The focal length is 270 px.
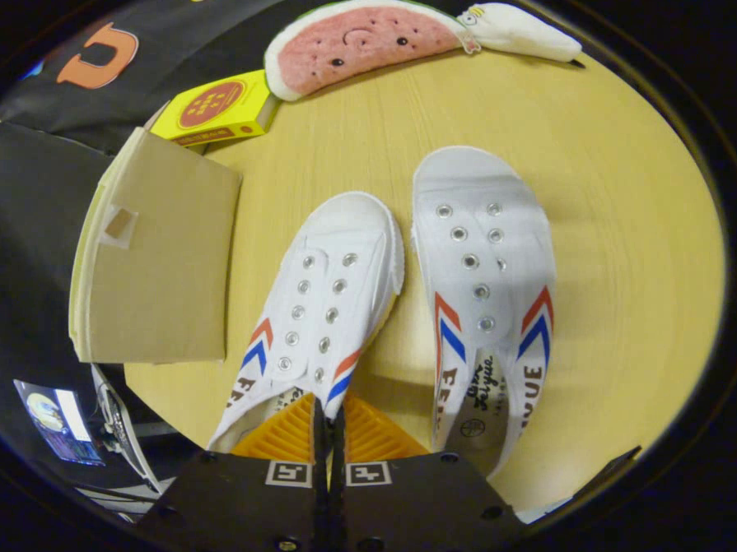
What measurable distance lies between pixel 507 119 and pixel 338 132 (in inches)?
6.94

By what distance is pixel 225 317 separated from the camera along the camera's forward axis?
0.255 metres

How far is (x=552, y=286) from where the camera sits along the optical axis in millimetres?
114

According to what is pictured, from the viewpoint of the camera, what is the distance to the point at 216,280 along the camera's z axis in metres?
0.248

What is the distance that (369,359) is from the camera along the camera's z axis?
0.615 ft

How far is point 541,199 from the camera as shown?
150 millimetres

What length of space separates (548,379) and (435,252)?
126 millimetres

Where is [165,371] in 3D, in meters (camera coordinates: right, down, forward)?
(-0.306, 0.172, 0.293)

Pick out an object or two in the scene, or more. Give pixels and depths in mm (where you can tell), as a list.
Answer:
- watermelon plush (361, 45)
- wooden table (624, 222)
- white plush (521, 31)
- open cardboard storage box (160, 255): 192 mm
- yellow packet (219, 107): 284 mm

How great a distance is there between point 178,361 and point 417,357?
224 millimetres

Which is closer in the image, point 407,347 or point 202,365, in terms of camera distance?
point 407,347

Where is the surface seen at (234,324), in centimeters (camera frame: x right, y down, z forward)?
(-13.9, 5.9, 24.7)

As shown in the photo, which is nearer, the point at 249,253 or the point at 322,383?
the point at 322,383

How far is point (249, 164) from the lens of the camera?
30.6 centimetres

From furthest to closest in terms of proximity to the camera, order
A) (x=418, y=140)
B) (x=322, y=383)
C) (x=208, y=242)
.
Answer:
(x=208, y=242)
(x=418, y=140)
(x=322, y=383)

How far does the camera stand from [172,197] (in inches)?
7.90

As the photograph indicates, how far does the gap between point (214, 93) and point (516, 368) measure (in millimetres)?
571

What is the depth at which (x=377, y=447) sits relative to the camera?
0.277 feet
